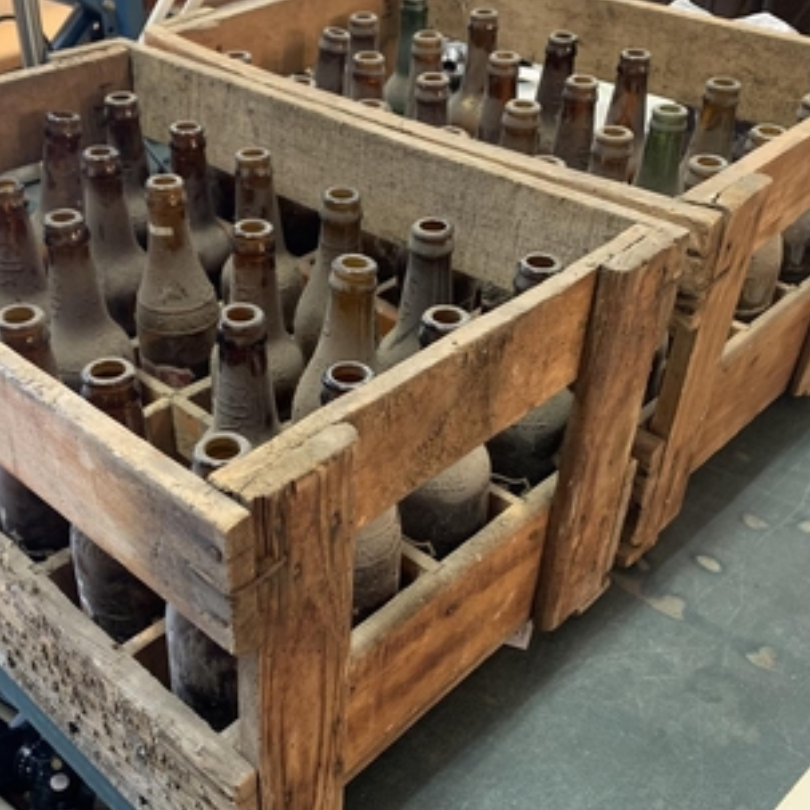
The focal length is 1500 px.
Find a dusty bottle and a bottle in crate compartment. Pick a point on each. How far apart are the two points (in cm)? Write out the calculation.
Dusty bottle: at (185, 637), depth ≈ 95.3 cm
Bottle in crate compartment: at (86, 557), depth ≈ 99.7 cm
Offset across the image ≈ 8.4 cm
Depth offset = 99.7 − 95.3 = 4.4 cm
Straight-line distance = √(offset across the image² + depth offset²) = √(8.4² + 4.4²) = 9.5 cm
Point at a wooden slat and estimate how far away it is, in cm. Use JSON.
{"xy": [41, 637], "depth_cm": 99.4}
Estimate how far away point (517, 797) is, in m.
0.997
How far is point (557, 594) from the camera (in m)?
1.080
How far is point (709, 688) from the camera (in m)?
1.065
